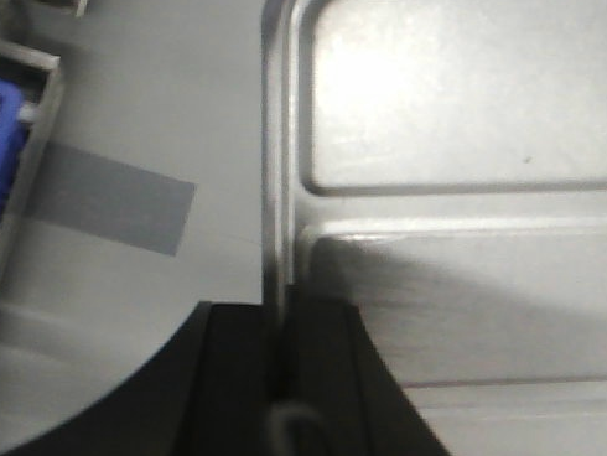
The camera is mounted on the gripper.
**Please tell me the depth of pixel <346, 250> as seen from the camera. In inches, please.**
5.1 in

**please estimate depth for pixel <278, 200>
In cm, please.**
12.0 cm

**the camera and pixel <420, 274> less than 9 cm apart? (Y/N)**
N

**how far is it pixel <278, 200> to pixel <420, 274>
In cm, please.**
3.8 cm

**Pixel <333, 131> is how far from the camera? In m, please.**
0.126 m

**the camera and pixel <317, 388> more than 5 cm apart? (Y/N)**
Y

